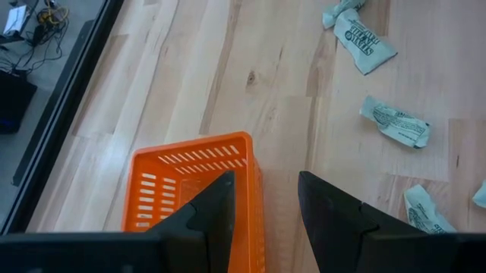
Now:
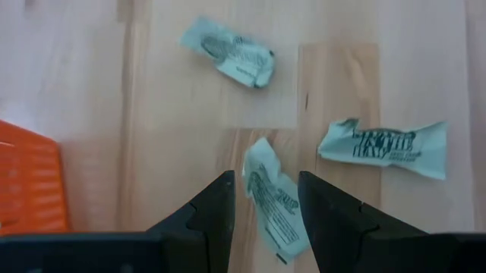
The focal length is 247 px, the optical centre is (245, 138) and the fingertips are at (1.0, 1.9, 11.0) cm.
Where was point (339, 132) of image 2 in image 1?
out of view
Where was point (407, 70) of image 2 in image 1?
out of view
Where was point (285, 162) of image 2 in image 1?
[440, 205]
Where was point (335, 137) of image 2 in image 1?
out of view
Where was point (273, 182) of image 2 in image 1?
[430, 219]
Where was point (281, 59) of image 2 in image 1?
[434, 129]
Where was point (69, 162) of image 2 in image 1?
[266, 185]
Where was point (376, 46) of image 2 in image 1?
out of view
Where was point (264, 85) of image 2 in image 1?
[423, 146]
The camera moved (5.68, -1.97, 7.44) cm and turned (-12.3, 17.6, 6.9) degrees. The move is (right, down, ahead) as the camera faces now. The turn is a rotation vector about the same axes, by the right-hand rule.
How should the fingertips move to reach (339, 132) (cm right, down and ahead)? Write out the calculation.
Match in image 1: out of view, so can't triangulate
Depth by eye ≈ 12.1 cm
Right of the camera = (x − centre x) × depth ÷ focal length = (339 − 245) × 12.1 ÷ 247 = 4.6 cm
Down from the camera = (y − centre y) × depth ÷ focal length = (132 − 138) × 12.1 ÷ 247 = -0.3 cm
Offset = (right, down, depth) − fingertips = (4.6, -0.3, 12.1) − (1.0, 1.9, 11.0) = (3.6, -2.2, 1.1) cm
Between the fingers? no
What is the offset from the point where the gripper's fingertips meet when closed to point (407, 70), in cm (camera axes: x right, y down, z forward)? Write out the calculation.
Match in image 1: out of view, so can't triangulate
Depth by eye ≈ 12.9 cm
Right of the camera = (x − centre x) × depth ÷ focal length = (407 − 245) × 12.9 ÷ 247 = 8.5 cm
Down from the camera = (y − centre y) × depth ÷ focal length = (70 − 138) × 12.9 ÷ 247 = -3.6 cm
Offset = (right, down, depth) − fingertips = (8.5, -3.6, 12.9) − (1.0, 1.9, 11.0) = (7.5, -5.5, 1.9) cm
Between the fingers? no
